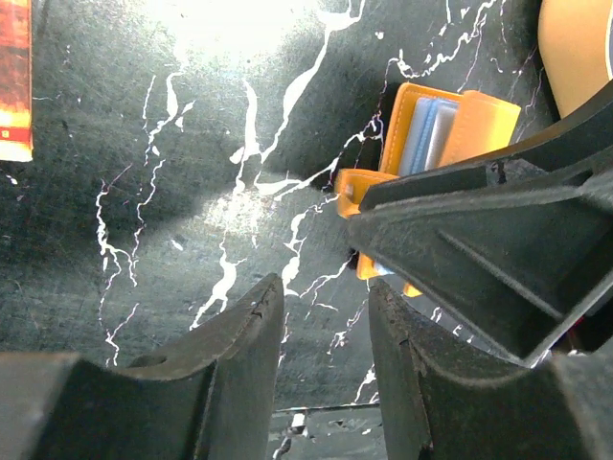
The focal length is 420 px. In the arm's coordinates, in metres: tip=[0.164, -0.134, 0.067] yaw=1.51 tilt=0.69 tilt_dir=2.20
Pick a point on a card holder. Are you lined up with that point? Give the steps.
Card holder: pixel (449, 126)
Going straight down, the gripper lands at: (261, 227)
Error right in the picture ≈ 0.087 m
Error up in the picture ≈ 0.040 m
Picture right, in the arm's axes = (cos(yaw), sin(yaw)) = (cos(1.51), sin(1.51)) = (0.061, 0.998)
Picture up, in the arm's axes = (-sin(yaw), cos(yaw)) = (-0.998, 0.061)
Move = error right * picture right + error up * picture up = 0.087 * (0.061, 0.998) + 0.040 * (-0.998, 0.061) = (-0.035, 0.089) m
New position = tip + move = (0.164, -0.134) + (-0.035, 0.089) = (0.129, -0.045) m
Distance to move = sqrt((-0.035)^2 + 0.089^2) = 0.096 m
Lined up (within 0.02 m)? 0.096 >= 0.02, so no
